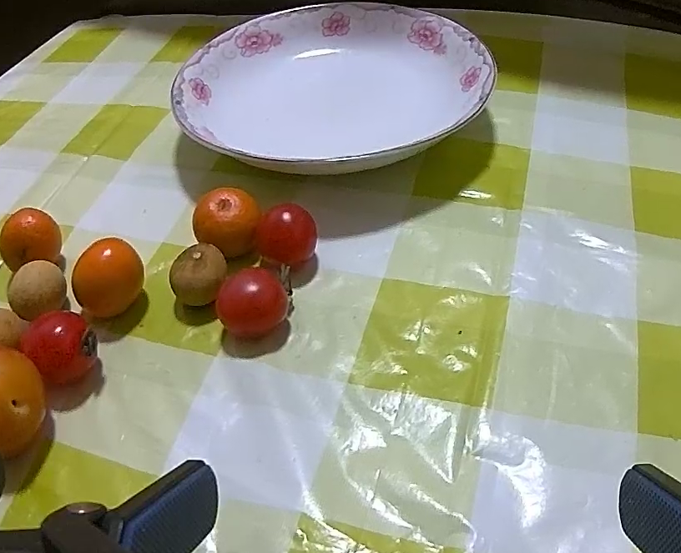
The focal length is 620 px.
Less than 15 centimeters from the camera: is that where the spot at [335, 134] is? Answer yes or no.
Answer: no
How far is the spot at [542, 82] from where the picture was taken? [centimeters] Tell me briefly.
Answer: The camera is separated from the spot at [542, 82] by 36.7 centimeters.
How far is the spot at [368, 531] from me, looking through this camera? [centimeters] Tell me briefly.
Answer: The range from the camera to the spot at [368, 531] is 19.0 centimeters.
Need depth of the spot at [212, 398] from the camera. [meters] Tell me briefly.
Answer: The spot at [212, 398] sits 0.232 meters from the camera.
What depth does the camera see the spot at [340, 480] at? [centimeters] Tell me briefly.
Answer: Seen from the camera, the spot at [340, 480] lies at a depth of 20.3 centimeters.
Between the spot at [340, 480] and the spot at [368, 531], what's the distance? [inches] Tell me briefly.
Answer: The 3D distance between the spot at [340, 480] and the spot at [368, 531] comes to 0.8 inches.
